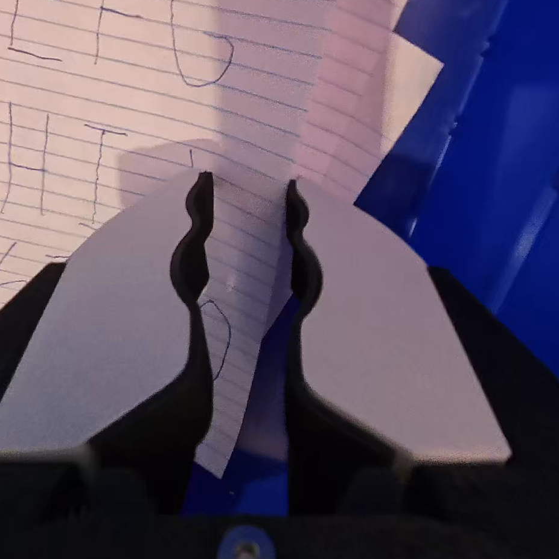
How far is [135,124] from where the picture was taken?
0.14 meters

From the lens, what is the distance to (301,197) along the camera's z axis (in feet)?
0.37

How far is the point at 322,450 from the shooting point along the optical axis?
0.248ft

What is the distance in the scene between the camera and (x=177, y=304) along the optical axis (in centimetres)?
8.3

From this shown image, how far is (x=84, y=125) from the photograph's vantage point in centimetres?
14.2

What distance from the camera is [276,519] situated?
55mm

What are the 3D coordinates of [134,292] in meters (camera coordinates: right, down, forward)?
(-0.026, 0.001, 0.085)

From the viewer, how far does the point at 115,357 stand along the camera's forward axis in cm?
7.5

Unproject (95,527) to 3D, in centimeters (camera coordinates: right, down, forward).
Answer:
(-1.9, 2.5, 5.3)

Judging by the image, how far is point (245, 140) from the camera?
14.4 centimetres

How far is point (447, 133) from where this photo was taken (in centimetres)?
14.4

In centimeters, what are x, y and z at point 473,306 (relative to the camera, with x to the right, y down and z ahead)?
(3.3, 0.4, 8.8)
